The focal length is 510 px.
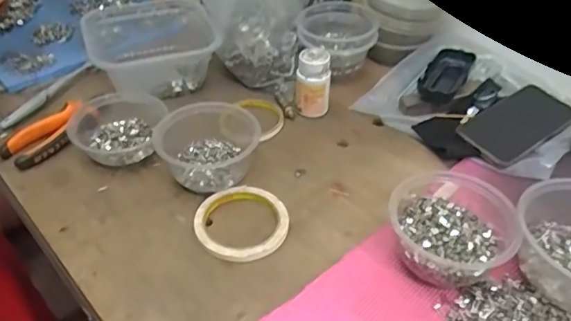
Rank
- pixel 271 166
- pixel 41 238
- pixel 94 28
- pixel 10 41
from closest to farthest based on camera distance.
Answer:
pixel 41 238 → pixel 271 166 → pixel 94 28 → pixel 10 41

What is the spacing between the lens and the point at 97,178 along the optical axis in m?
0.595

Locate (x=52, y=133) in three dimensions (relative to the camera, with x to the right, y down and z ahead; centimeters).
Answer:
(-28.7, -3.3, 63.4)

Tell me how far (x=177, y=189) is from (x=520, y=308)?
14.34 inches

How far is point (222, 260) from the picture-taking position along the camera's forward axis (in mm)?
507

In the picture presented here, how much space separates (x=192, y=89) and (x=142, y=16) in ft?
0.591

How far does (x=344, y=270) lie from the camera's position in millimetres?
491

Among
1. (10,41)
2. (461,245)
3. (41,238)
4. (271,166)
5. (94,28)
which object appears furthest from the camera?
(10,41)

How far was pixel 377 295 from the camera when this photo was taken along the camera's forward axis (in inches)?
18.59

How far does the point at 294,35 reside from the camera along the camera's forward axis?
0.737 m

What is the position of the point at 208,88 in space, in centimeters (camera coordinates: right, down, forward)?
(-10.9, -10.4, 73.5)

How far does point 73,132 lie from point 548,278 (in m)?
0.529

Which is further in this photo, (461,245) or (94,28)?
(94,28)

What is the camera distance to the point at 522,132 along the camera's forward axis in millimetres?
638

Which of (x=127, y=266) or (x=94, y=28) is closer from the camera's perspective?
(x=127, y=266)

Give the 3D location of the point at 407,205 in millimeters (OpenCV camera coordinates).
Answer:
(119, 44, 502)

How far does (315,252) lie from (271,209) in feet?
0.235

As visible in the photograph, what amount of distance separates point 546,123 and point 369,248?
0.313m

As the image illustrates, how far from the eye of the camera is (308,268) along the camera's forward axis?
1.669 ft

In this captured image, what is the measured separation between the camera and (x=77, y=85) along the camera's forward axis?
73.4 centimetres

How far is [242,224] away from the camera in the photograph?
0.547 meters

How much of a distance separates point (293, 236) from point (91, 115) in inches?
11.95

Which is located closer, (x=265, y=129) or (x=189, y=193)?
(x=189, y=193)
